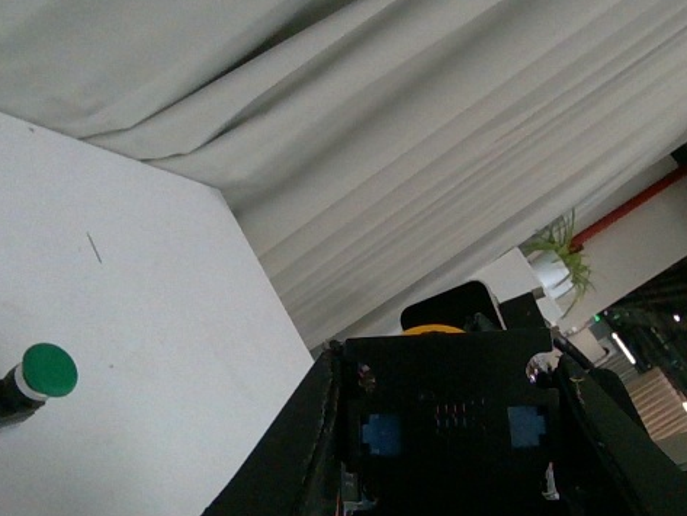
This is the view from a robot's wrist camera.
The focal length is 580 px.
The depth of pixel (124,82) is 63.2 centimetres.
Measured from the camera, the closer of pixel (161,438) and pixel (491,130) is pixel (161,438).
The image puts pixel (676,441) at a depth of 16.2 centimetres.
